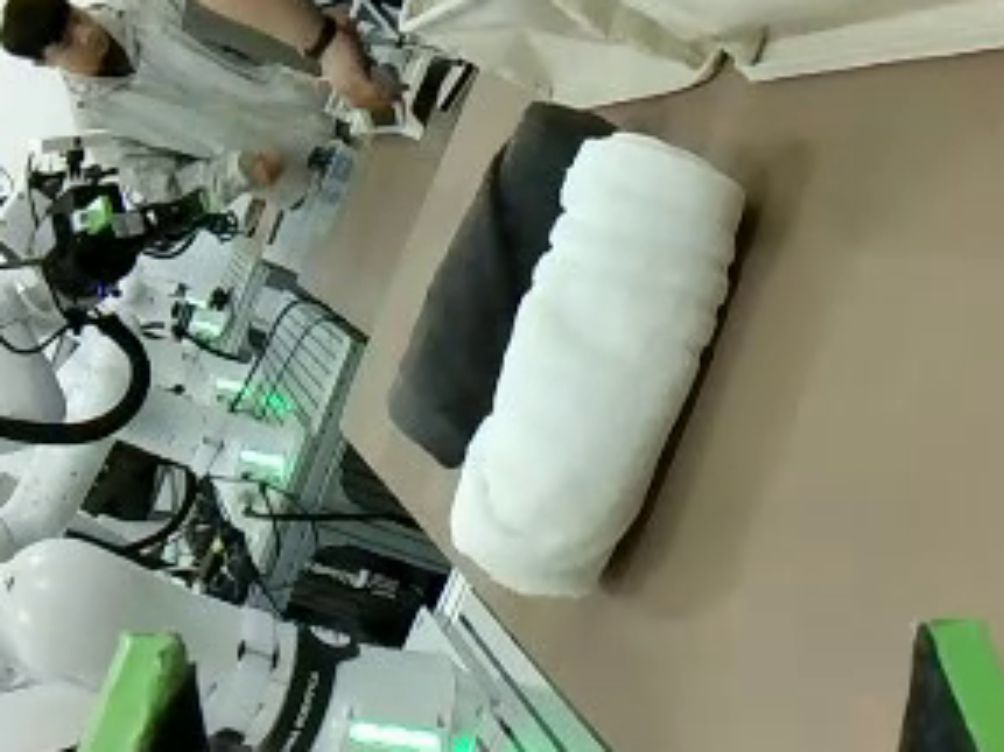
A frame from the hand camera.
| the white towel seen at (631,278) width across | 8.1cm. |
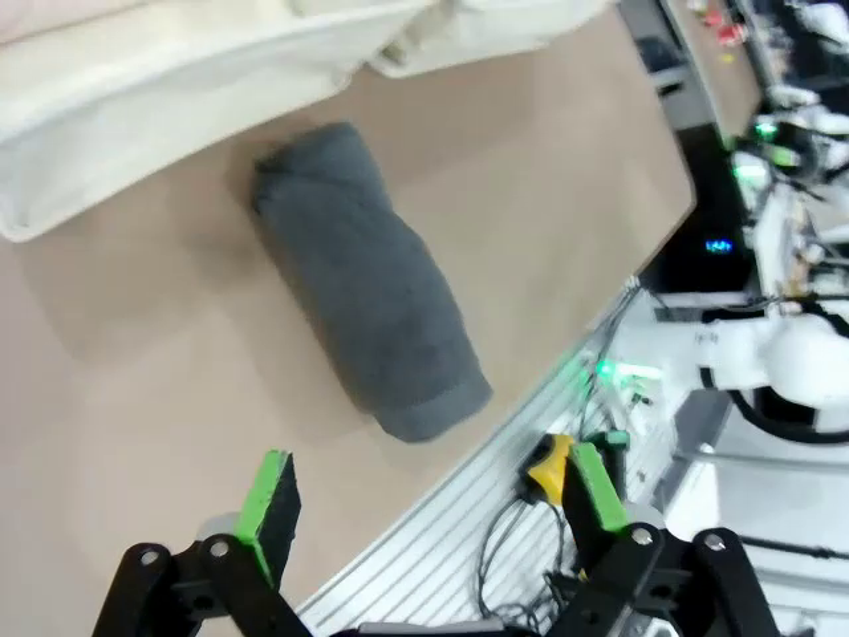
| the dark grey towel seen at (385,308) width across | 8.3cm. |
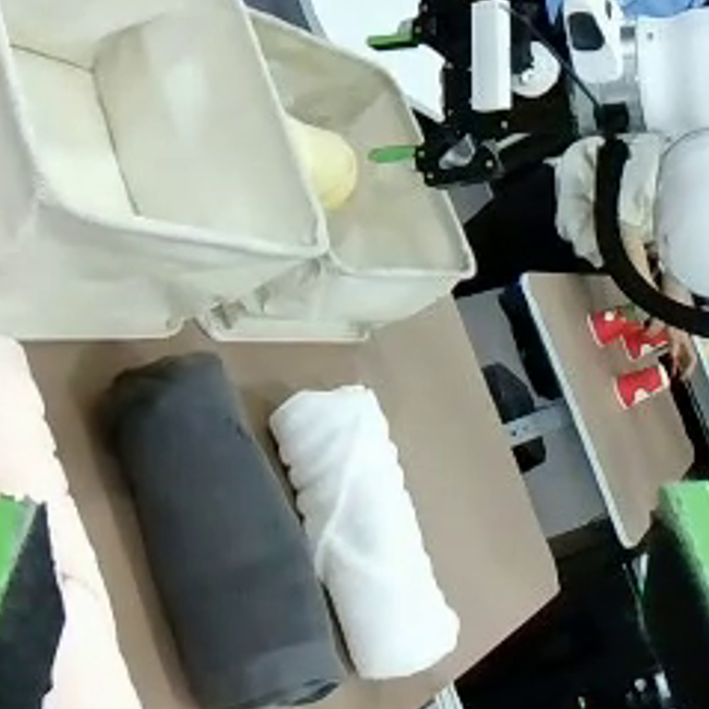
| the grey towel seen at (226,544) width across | 8.4cm. |
